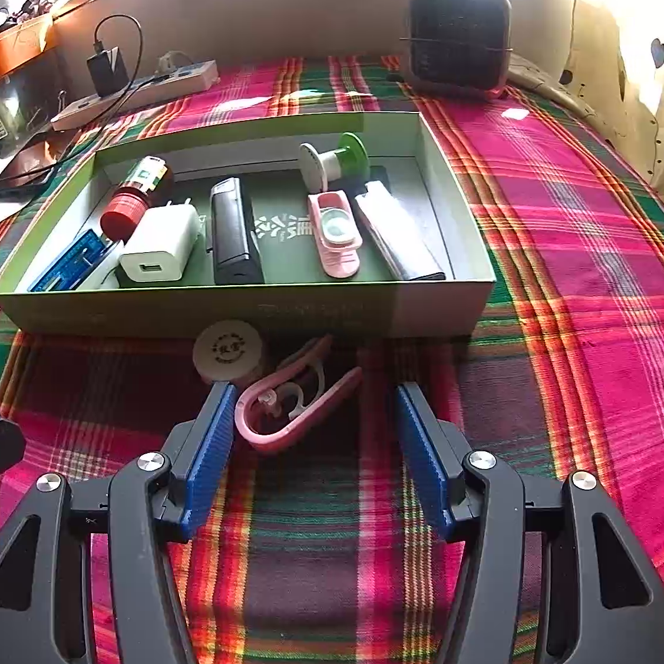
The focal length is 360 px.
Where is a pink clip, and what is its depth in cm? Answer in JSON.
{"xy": [260, 399], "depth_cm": 12.4}
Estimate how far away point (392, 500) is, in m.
0.107
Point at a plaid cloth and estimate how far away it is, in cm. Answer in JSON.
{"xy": [607, 357], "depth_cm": 12.7}
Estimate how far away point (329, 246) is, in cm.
15.4
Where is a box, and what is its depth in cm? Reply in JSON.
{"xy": [368, 304], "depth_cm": 12.8}
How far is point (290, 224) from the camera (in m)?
0.196
